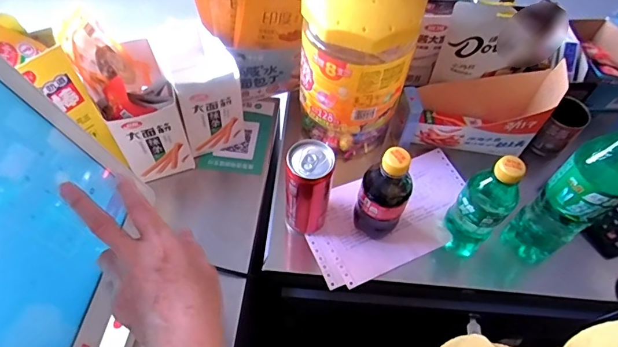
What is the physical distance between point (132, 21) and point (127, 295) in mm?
2336

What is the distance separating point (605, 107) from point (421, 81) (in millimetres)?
318

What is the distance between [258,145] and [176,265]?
0.351m

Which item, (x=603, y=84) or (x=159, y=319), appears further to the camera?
(x=603, y=84)

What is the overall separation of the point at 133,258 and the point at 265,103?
426 millimetres

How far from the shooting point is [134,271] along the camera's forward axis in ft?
1.031

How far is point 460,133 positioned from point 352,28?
25.8 centimetres

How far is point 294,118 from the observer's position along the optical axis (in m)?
0.720

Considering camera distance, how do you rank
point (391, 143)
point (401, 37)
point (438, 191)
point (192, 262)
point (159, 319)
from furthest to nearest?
1. point (391, 143)
2. point (438, 191)
3. point (401, 37)
4. point (192, 262)
5. point (159, 319)

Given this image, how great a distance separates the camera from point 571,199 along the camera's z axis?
48.2 centimetres

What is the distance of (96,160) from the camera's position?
15.39 inches

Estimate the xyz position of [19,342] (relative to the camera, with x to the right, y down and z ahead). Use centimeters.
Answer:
(-21.3, 12.4, 31.6)

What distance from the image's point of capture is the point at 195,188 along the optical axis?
0.671m

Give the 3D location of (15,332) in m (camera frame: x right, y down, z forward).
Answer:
(-0.214, 0.116, 0.315)

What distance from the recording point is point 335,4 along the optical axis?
47.4 cm

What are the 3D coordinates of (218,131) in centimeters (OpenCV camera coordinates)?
(-12.7, -5.9, 60.4)

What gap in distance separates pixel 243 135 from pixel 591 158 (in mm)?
442

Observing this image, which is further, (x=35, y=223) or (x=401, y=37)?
(x=401, y=37)

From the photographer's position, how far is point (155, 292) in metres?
0.311

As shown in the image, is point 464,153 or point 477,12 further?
point 464,153

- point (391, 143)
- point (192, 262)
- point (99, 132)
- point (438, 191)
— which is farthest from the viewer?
point (391, 143)

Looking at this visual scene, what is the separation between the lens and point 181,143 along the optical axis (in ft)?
1.864

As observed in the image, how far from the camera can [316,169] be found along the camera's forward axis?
1.559 feet
